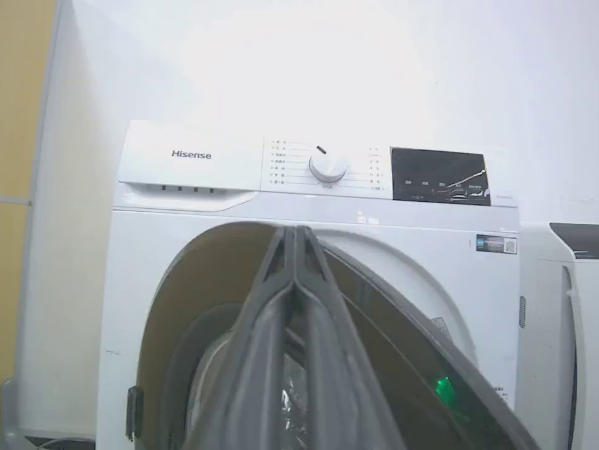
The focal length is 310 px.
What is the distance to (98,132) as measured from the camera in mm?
858

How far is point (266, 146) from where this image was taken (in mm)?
451

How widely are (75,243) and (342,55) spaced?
0.956 m

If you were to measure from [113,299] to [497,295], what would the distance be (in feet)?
1.820

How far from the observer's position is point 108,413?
16.10 inches

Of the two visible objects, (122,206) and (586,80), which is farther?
(586,80)

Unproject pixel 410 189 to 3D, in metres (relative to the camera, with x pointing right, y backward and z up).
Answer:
(0.168, -0.463, 0.053)

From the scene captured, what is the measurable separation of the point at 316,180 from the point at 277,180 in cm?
5.8

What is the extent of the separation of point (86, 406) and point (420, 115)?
1322mm

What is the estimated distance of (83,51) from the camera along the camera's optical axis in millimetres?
848

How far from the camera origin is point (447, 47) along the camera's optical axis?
2.942 feet

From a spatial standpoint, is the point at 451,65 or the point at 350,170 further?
the point at 451,65

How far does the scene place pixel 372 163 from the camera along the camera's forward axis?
465 millimetres

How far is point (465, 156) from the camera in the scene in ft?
1.573

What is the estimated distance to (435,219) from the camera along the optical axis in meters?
0.459

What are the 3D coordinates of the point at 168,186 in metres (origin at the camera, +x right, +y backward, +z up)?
(-0.187, -0.431, 0.054)

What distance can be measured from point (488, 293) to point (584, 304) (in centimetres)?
35.6

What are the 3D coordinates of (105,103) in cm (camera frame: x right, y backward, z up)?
(-56.3, -85.5, 35.0)

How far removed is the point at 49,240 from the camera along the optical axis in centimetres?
87.0

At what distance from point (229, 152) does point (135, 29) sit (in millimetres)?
724

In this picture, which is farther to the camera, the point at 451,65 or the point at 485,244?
the point at 451,65
